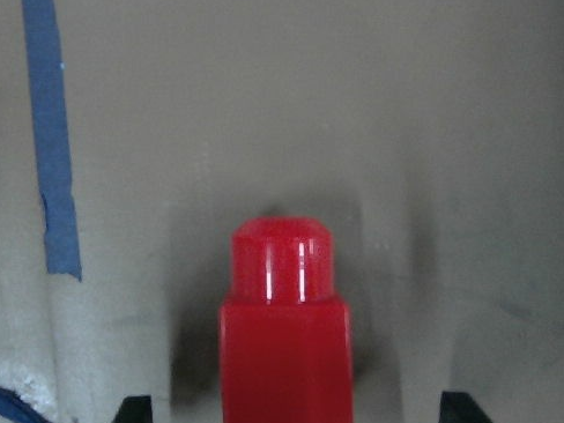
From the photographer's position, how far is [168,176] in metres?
0.16

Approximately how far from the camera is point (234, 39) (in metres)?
0.15

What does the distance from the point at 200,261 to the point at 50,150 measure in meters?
0.06

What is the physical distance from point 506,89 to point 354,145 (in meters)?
0.05

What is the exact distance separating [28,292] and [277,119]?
9.0 cm

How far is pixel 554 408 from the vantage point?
16.2cm

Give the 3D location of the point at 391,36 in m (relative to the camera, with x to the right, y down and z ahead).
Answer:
(0.031, -0.050, 0.156)

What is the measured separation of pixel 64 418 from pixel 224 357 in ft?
0.22

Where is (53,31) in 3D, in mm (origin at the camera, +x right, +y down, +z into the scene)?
(-66, -52, 153)

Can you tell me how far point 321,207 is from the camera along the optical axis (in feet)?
0.52

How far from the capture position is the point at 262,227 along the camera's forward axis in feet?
0.44

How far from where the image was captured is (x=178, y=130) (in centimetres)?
15.5

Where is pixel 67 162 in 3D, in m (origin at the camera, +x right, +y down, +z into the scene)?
(-0.063, -0.014, 0.155)

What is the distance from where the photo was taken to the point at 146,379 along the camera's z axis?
158 millimetres

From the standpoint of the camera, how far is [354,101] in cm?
15.6

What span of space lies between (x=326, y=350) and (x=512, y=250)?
0.07 meters

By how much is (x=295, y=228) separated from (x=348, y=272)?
0.105ft

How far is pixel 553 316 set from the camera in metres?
0.16
